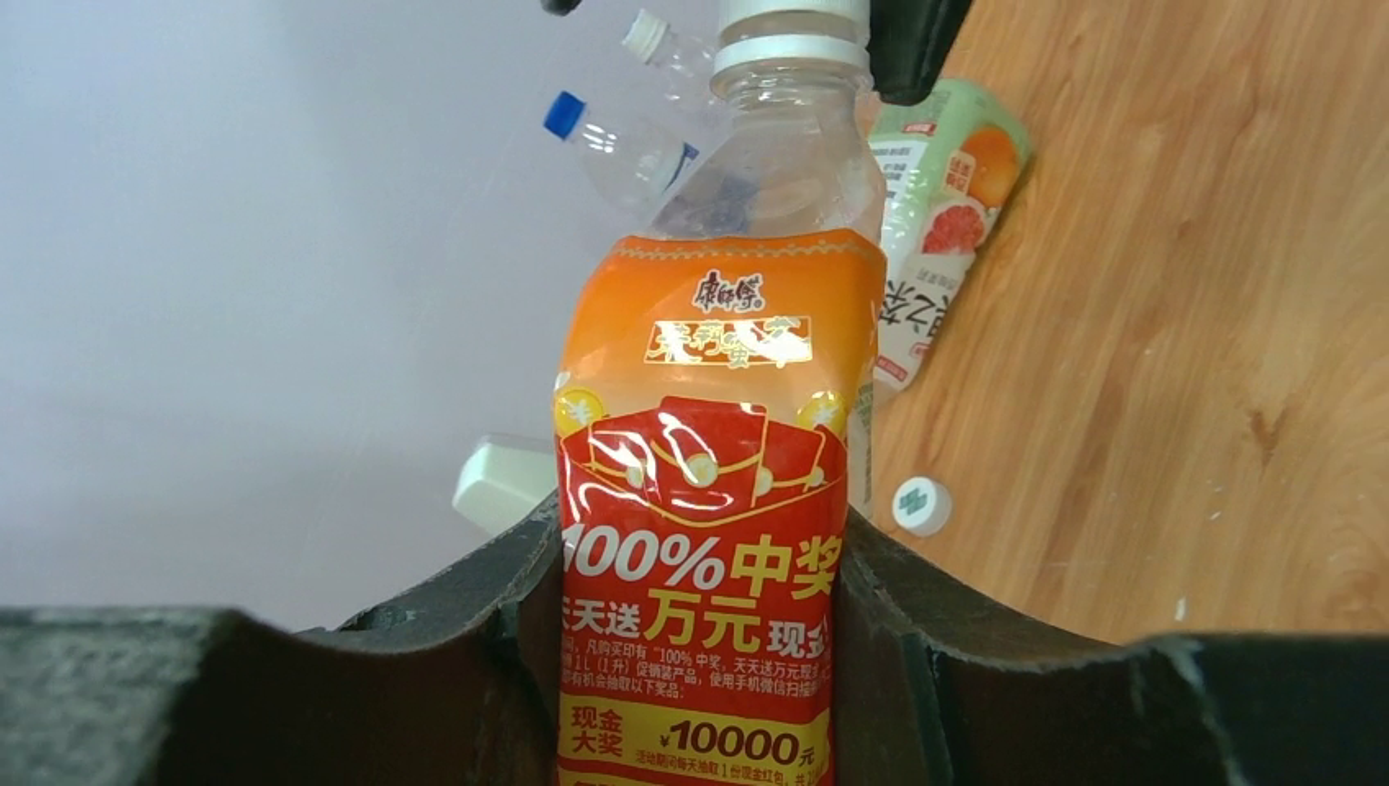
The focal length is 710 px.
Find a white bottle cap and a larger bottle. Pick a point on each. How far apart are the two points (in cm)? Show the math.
White bottle cap: at (922, 503), depth: about 37.2 cm
Larger bottle: at (711, 383), depth: about 9.8 cm
Offset across the image: about 12.6 cm
Depth offset = 37.2 - 9.8 = 27.4 cm
Distance = sqrt(offset across the image^2 + depth offset^2) = sqrt(12.6^2 + 27.4^2) = 30.2 cm
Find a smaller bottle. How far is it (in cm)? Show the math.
Position in the image: (634, 156)
Opposite edges: (591, 180), (632, 119)
Apparent size = sqrt((632 - 591)^2 + (180 - 119)^2) = 73 px
True size: about 5.4 cm
Depth = focal length * true size / apparent size = 710 * 5.4 / 73 = 52.5 cm
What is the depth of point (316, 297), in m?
0.579
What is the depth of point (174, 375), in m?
0.537
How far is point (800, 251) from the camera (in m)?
0.104
